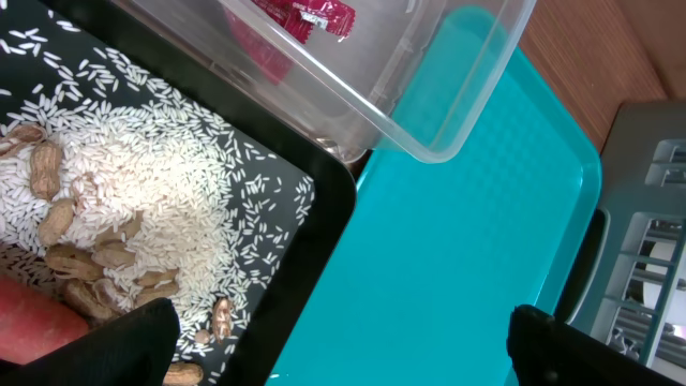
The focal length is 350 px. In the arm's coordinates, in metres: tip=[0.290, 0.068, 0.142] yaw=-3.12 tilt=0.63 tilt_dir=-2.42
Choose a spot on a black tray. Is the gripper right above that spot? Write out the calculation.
Black tray: pixel (272, 317)
Spot straight below the gripper: (230, 230)
Error right in the image ≈ 0.025 m
Error up in the image ≈ -0.060 m
Image right, in the arm's axes = (cos(yaw), sin(yaw)) = (cos(-3.12), sin(-3.12)) = (-1.000, -0.022)
Image up, in the arm's axes = (-sin(yaw), cos(yaw)) = (0.022, -1.000)
Move = error right × image right + error up × image up = 0.025 × (-1.000, -0.022) + (-0.060) × (0.022, -1.000) = (-0.026, 0.059) m
New position = tip + move = (0.290, 0.068) + (-0.026, 0.059) = (0.264, 0.127) m
Length of the move = √((-0.026)² + 0.059²) = 0.064 m
Lined up (within 0.02 m)? 0.064 ≥ 0.02, so no
